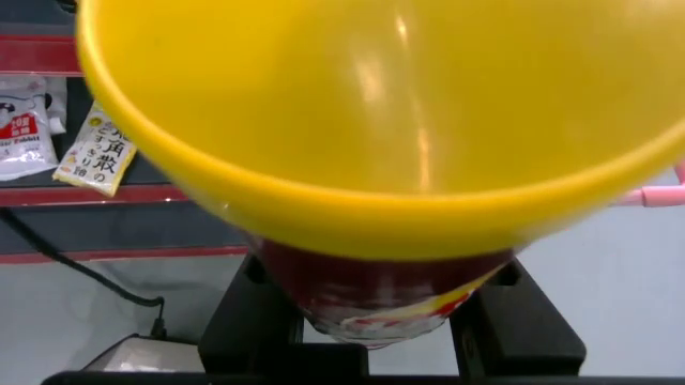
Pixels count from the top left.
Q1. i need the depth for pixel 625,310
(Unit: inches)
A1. about 44.4 in

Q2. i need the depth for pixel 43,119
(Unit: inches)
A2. about 28.0 in

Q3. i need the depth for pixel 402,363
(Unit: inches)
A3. about 42.1 in

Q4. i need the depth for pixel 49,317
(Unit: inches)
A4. about 41.8 in

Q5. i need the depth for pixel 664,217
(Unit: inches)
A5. about 48.2 in

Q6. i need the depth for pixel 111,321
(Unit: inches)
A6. about 42.6 in

